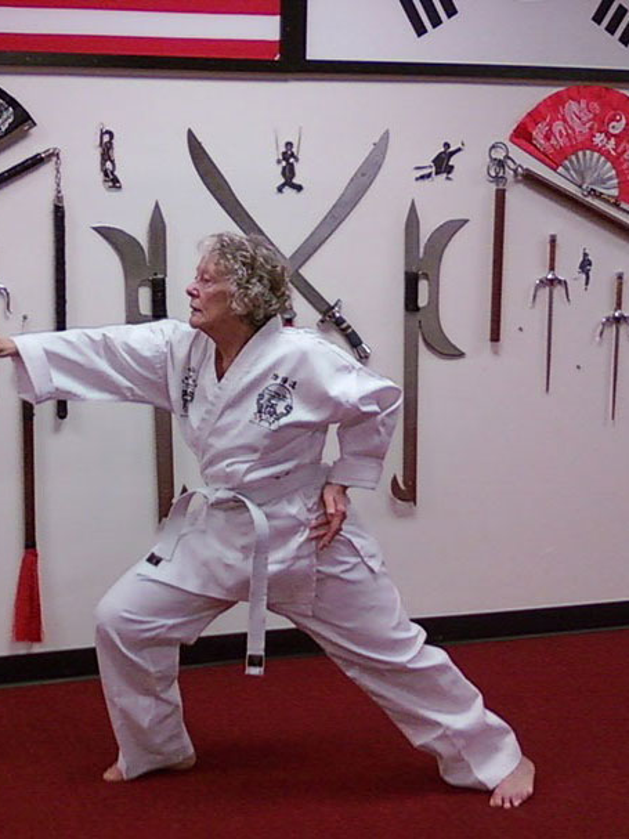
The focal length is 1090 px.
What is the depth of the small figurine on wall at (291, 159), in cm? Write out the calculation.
Endpoints: (298, 132), (300, 193)
Actual size ~ 17.5 cm
Apparent size = sqrt((300 - 298)**2 + (193 - 132)**2) = 61 px
Depth = focal length * actual size / apparent size = 1090 * 17.5 / 61 = 312.7 cm
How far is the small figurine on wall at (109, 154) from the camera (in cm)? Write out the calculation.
Endpoints: (103, 126), (113, 190)
Actual size ~ 18.0 cm
Apparent size = sqrt((113 - 103)**2 + (190 - 126)**2) = 65 px
Depth = focal length * actual size / apparent size = 1090 * 18.0 / 65 = 301.8 cm
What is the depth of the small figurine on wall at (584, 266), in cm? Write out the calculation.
Endpoints: (589, 253), (583, 288)
Actual size ~ 11.1 cm
Apparent size = sqrt((589 - 583)**2 + (288 - 253)**2) = 36 px
Depth = focal length * actual size / apparent size = 1090 * 11.1 / 36 = 336.1 cm
